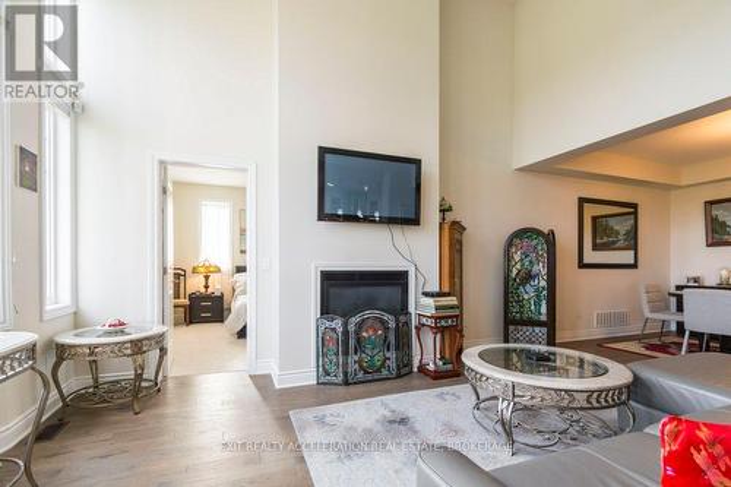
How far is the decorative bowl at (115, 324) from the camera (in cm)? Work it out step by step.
Edges: (98, 327), (128, 324)
Actual size: about 22.8 cm
Apparent size = sqrt((128 - 98)^2 + (327 - 324)^2) = 30 px
Focal length: about 350 px
Depth = focal length * actual size / apparent size = 350 * 22.8 / 30 = 266.0 cm
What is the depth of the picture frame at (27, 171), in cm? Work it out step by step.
Edges: (27, 148), (27, 190)
Actual size: about 26.7 cm
Apparent size = 190 - 148 = 42 px
Depth = focal length * actual size / apparent size = 350 * 26.7 / 42 = 222.5 cm
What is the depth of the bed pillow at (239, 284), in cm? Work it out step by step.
Edges: (240, 272), (240, 294)
Actual size: about 35.6 cm
Apparent size = 294 - 272 = 22 px
Depth = focal length * actual size / apparent size = 350 * 35.6 / 22 = 566.4 cm
